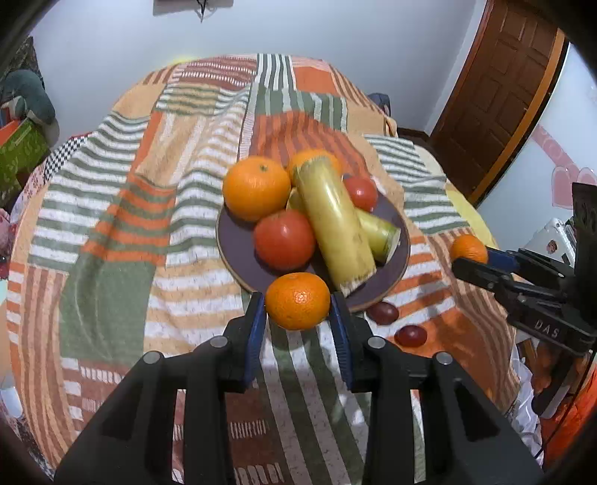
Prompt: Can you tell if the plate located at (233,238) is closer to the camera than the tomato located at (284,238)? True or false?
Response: False.

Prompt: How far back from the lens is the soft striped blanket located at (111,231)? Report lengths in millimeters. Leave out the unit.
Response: 173

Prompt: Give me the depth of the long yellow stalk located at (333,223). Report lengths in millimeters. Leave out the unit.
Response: 167

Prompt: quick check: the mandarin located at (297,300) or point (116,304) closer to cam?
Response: mandarin located at (297,300)

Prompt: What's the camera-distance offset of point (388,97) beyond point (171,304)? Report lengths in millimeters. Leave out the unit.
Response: 1044

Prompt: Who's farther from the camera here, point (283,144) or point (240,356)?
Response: point (283,144)

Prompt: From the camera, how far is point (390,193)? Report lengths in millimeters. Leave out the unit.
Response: 282

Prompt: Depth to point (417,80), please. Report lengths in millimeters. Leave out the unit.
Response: 1351

